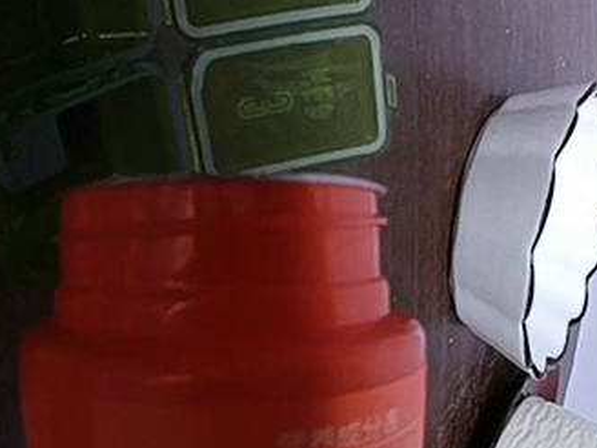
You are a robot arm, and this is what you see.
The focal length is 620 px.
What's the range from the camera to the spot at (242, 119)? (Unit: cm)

About 11.8 cm.

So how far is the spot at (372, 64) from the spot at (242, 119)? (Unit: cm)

About 2.9 cm.

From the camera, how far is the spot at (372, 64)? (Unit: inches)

About 4.8 in.

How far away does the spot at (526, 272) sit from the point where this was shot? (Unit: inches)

About 8.8 in.

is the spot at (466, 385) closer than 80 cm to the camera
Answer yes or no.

Yes.

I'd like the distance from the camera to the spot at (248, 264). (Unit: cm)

About 6.3 cm.

